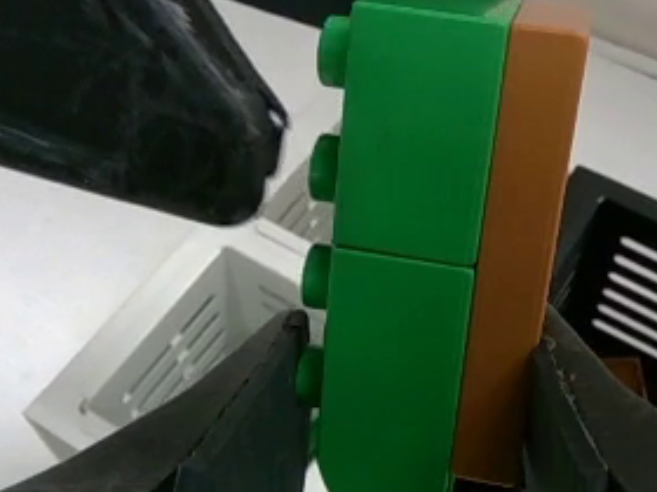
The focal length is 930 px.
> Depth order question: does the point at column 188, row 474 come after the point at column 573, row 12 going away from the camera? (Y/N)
N
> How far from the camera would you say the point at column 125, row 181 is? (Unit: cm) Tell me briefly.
Somewhere near 9.3 centimetres.
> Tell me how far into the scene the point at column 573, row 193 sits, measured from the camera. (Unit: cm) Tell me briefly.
The depth is 34.9 centimetres.
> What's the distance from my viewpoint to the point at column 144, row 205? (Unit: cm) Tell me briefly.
Looks like 9.4 centimetres.
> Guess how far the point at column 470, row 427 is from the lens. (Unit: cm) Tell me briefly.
Depth: 12.9 centimetres.
